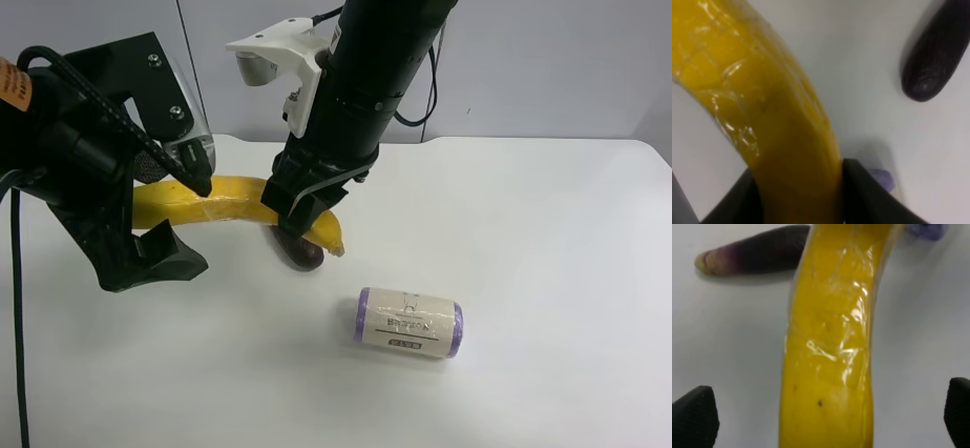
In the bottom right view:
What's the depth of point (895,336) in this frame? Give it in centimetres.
30.6 centimetres

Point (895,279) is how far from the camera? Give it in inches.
12.3 inches

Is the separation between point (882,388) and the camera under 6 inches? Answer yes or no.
no

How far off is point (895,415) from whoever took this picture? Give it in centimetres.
29.7 centimetres

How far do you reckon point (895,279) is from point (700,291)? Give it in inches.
9.0 inches

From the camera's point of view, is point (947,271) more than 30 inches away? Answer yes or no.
no

